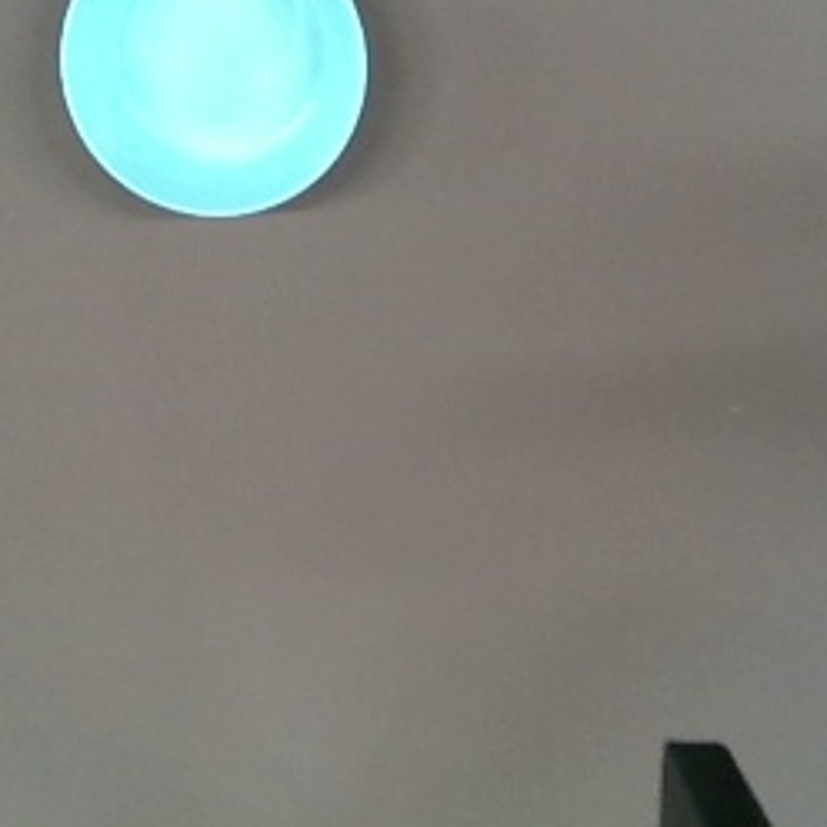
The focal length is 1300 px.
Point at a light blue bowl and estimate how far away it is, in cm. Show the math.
Location: (211, 48)
Edges: (61, 63), (365, 63)
Apparent size = 365 − 61 = 304 px
True size ≈ 12.1 cm
Depth = focal length × true size / apparent size = 1300 × 12.1 / 304 = 51.7 cm
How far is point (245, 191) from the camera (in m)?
0.542
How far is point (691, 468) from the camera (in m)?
0.615
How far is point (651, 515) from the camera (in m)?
0.622
